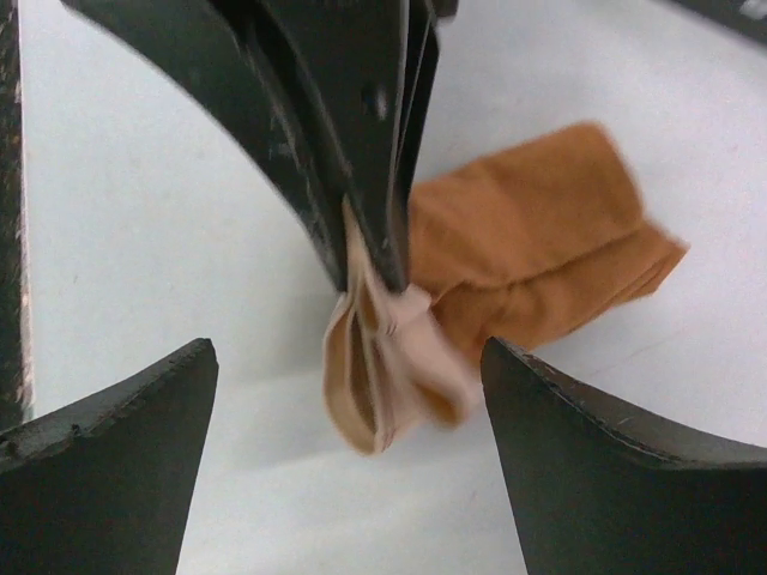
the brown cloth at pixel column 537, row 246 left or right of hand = right
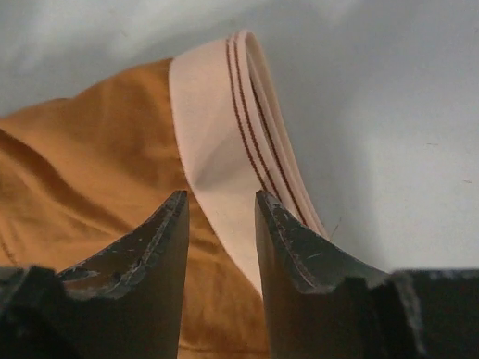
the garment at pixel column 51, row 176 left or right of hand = left
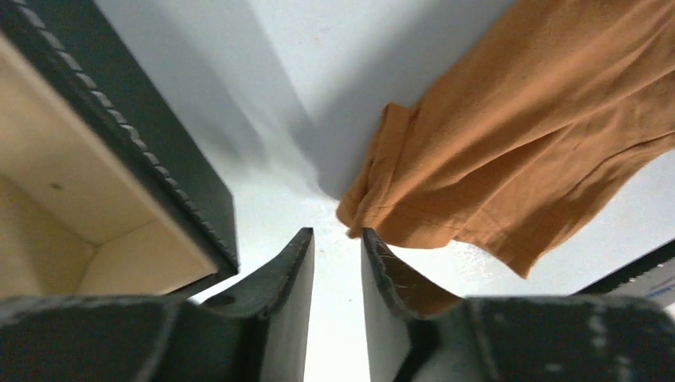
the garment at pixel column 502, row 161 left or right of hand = right
